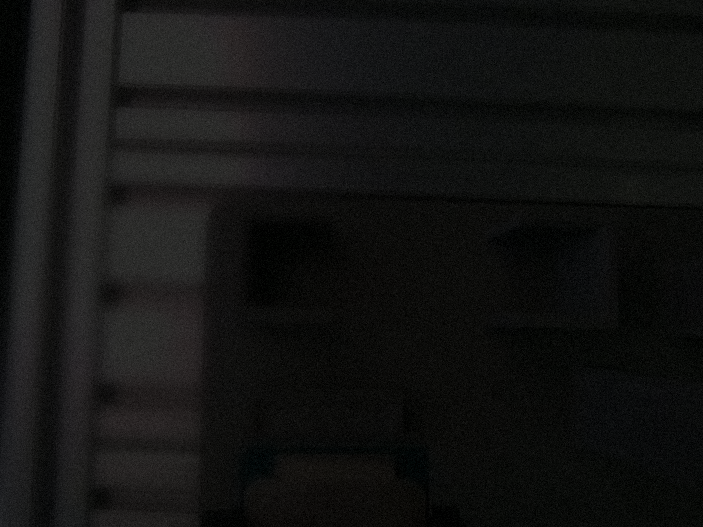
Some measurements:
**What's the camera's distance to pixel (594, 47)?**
The distance from the camera to pixel (594, 47) is 27.7cm.

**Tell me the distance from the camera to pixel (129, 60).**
The depth of pixel (129, 60) is 26.1cm.

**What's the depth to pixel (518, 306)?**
Pixel (518, 306) is at a depth of 25.8cm.

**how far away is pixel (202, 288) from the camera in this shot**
The scene depth at pixel (202, 288) is 25.7cm.

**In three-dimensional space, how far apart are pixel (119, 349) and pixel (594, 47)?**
The segment joining pixel (119, 349) and pixel (594, 47) has a length of 22.7cm.

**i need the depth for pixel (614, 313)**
Pixel (614, 313) sits 22.0cm from the camera.

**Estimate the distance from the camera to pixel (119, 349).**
The estimated depth of pixel (119, 349) from the camera is 25.1cm.

